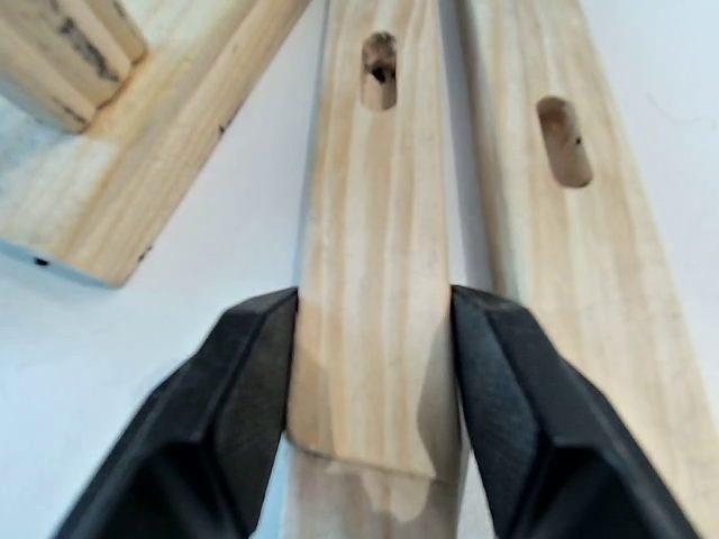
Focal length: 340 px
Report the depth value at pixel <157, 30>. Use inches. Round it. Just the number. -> 5
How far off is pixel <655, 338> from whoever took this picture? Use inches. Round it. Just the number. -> 3
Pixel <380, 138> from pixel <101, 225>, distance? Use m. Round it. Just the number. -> 0.09
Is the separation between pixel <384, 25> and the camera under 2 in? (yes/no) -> no
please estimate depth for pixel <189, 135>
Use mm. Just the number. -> 116
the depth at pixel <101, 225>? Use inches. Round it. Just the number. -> 4
